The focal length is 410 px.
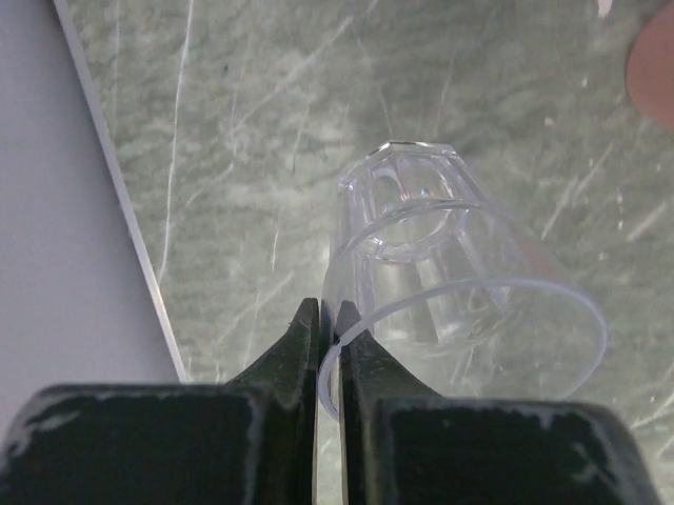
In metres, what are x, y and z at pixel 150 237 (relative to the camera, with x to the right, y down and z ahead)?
(-0.131, -0.013, 0.289)

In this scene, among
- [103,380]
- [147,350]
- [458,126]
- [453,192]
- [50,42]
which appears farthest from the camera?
[147,350]

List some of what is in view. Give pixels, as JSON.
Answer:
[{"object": "clear plastic cup", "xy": [442, 263]}]

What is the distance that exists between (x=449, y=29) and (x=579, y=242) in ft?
0.462

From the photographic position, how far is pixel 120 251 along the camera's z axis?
30.1 cm

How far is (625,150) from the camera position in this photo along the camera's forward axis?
8.44 inches

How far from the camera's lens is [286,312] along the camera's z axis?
296 mm

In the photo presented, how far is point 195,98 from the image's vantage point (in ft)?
0.785

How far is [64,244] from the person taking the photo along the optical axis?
26.6cm

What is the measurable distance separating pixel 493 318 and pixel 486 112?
0.118 m

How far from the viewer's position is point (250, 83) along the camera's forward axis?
23.1 cm

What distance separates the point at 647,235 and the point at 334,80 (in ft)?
0.645

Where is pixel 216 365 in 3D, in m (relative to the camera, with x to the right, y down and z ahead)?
(-0.026, 0.024, 0.089)

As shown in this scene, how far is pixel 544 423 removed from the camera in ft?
0.117

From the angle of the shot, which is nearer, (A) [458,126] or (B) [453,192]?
(B) [453,192]

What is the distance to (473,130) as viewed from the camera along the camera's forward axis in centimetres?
22.2

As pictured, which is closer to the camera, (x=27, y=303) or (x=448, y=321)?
(x=448, y=321)

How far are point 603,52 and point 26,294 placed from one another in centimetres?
33.9
